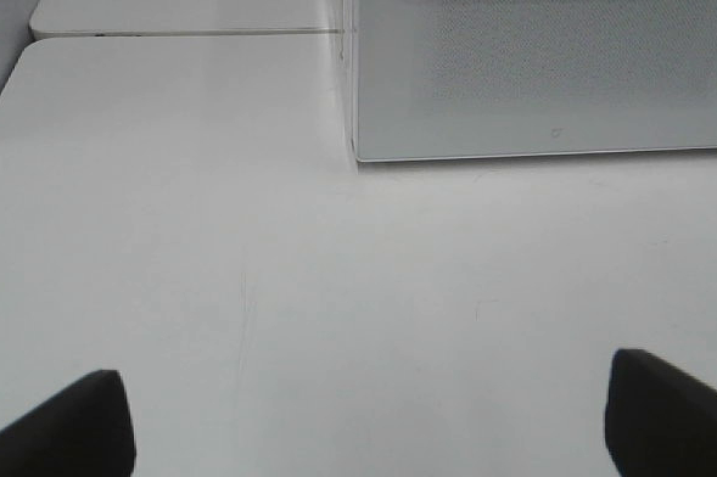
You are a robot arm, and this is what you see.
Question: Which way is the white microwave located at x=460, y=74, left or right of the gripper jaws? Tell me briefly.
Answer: Right.

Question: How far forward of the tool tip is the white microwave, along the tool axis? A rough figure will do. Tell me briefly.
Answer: Approx. 39 centimeters.

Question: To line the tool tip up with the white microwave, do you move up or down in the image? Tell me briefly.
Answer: Up.

